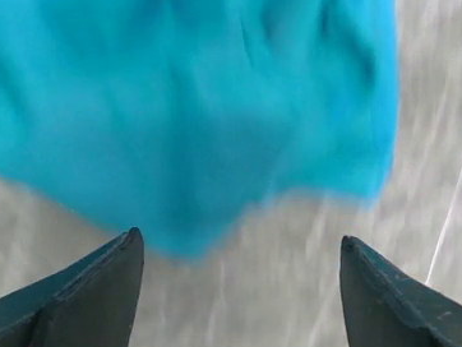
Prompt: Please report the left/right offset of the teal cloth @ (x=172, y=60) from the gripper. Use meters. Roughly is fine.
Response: 0.03 m to the left

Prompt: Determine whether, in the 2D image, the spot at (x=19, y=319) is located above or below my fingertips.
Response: below

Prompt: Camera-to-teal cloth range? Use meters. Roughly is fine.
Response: 0.22 m

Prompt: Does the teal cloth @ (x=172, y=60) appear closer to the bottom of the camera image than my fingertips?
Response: no

